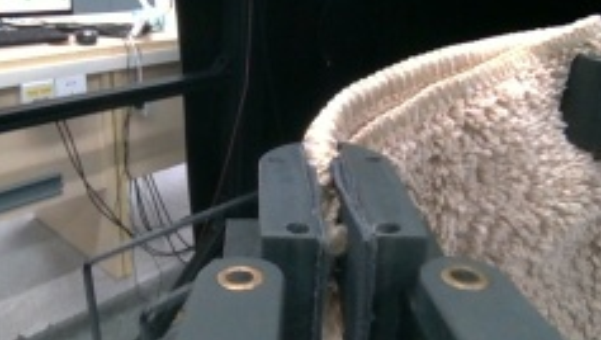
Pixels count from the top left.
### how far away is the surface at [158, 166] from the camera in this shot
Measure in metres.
Approximately 1.671 meters.

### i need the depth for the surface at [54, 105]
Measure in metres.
Its depth is about 1.027 meters.

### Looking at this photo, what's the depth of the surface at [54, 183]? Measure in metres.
I'd say 1.442 meters.

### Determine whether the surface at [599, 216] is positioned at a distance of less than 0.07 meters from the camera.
No.

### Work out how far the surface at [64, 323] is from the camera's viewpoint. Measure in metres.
I'd estimate 1.501 meters.

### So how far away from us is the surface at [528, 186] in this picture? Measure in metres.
It's 0.155 meters away.

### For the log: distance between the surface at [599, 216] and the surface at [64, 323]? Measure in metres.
Close to 1.588 meters.

